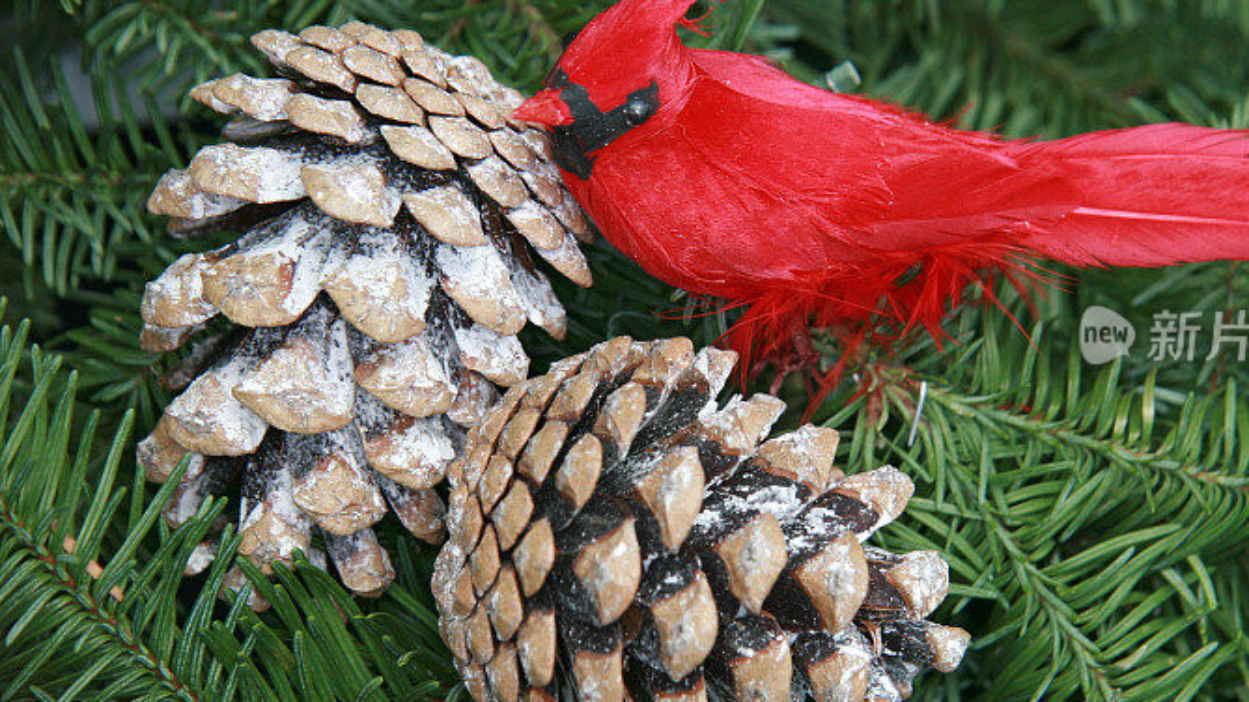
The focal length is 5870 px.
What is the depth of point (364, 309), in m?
0.866
